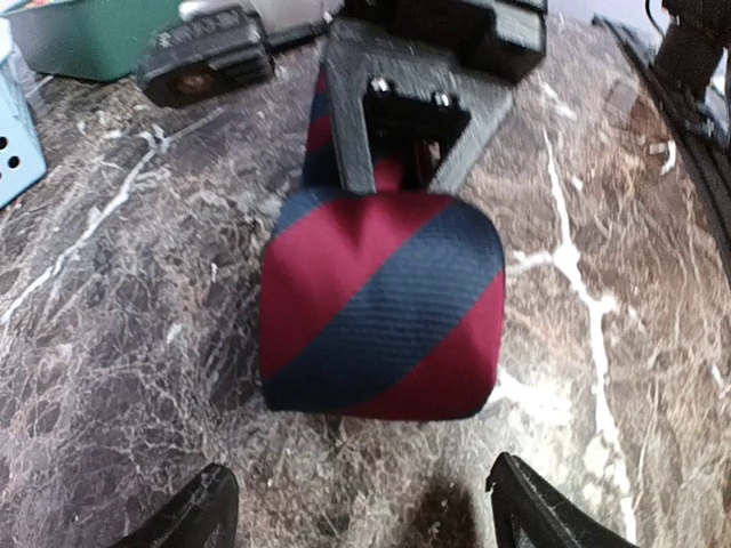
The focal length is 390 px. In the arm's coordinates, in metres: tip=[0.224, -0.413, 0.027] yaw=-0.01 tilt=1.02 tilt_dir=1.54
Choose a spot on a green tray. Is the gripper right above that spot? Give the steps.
Green tray: pixel (80, 39)
Going straight down, the gripper lands at: (363, 487)
Offset right in the picture ≈ -0.215 m
Offset up in the picture ≈ 0.264 m
Picture right, in the arm's axes = (cos(yaw), sin(yaw)) = (cos(-0.01), sin(-0.01)) = (1.000, -0.010)
Picture up, in the arm's axes = (-sin(yaw), cos(yaw)) = (0.010, 1.000)
Move = offset right × picture right + offset up × picture up = -0.215 × (1.000, -0.010) + 0.264 × (0.010, 1.000) = (-0.212, 0.266) m
Goal = tip + move = (0.224, -0.413) + (-0.212, 0.266) = (0.012, -0.147) m
Distance to move = √((-0.212)² + 0.266²) = 0.340 m
Lined up (within 0.02 m)? 0.340 ≥ 0.02, so no
